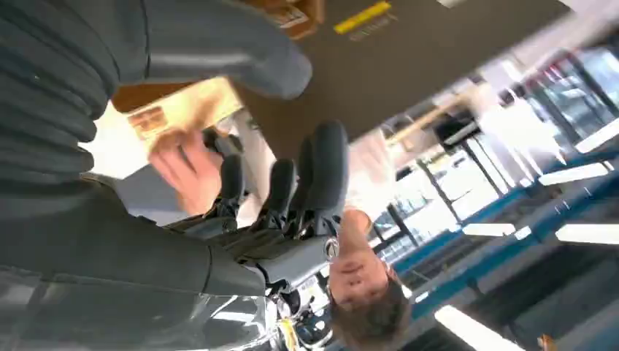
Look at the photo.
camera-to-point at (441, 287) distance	13.6 feet
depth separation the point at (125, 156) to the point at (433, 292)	11.7 feet
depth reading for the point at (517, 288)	11.5 feet
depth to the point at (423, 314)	13.7 feet
